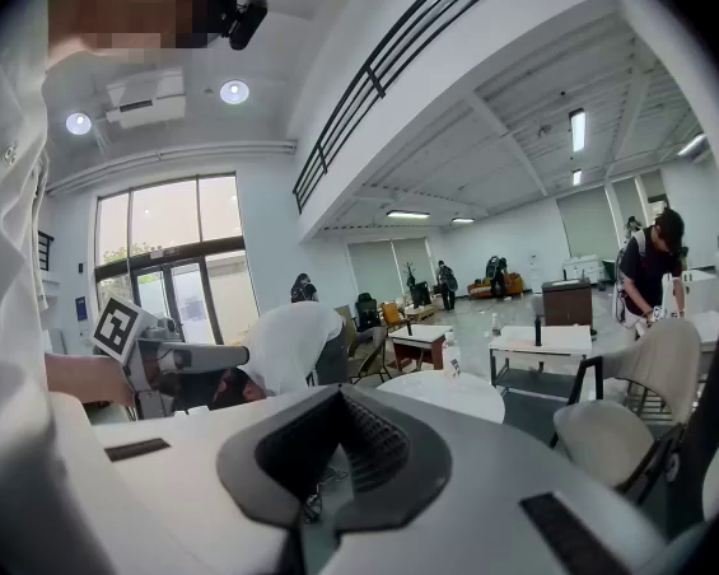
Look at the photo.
Prompt: I need to know: is the spot at pixel (460, 131) over 3 metres from the camera?
Response: Nope

Prompt: Please tell me the depth of the spot at pixel (303, 141) as seen from the camera. Answer in a sentence.
Response: The depth of the spot at pixel (303, 141) is 3.80 metres.

Prompt: which one closer to camera, the spot at pixel (181, 280) or the spot at pixel (475, 294)? Answer in a sentence.
Response: Looking at the spot at pixel (181, 280) and the spot at pixel (475, 294), what sits nearer the lens is the spot at pixel (181, 280).

Prompt: Compute the norm of the vector from the spot at pixel (475, 294) to the spot at pixel (460, 131). Answer in a sentence.
Response: The distance separating the spot at pixel (475, 294) and the spot at pixel (460, 131) is roughly 5.38 metres.

